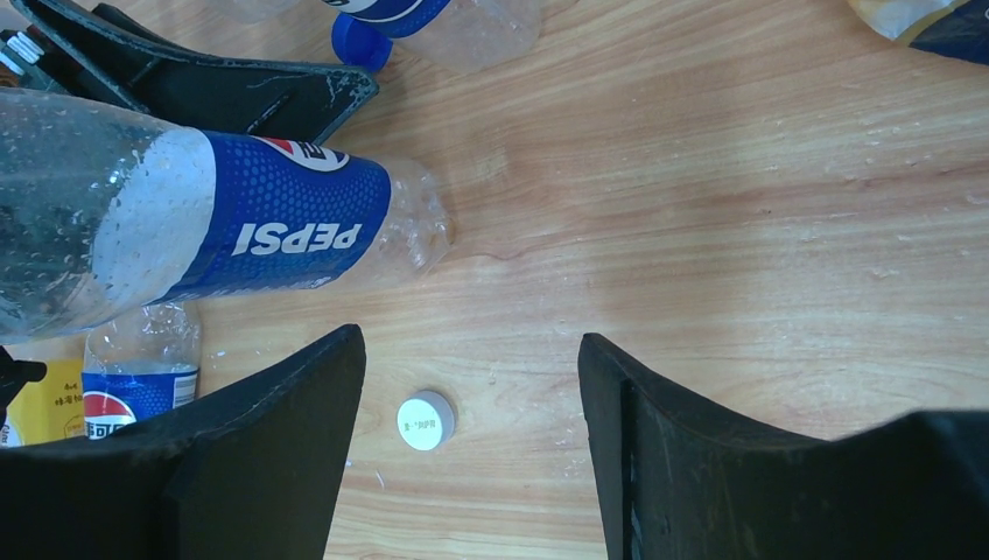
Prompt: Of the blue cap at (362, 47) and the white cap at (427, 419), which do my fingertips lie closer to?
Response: the white cap

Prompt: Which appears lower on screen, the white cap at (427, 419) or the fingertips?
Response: the white cap at (427, 419)

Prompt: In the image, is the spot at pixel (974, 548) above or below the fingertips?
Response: below

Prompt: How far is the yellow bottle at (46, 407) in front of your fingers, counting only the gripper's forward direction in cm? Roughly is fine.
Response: 9 cm

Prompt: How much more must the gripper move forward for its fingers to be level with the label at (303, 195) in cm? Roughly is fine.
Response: 4 cm

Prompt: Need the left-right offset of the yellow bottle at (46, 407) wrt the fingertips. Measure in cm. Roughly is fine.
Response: left by 35 cm

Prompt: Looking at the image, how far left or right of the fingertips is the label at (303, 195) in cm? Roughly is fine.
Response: left by 5 cm

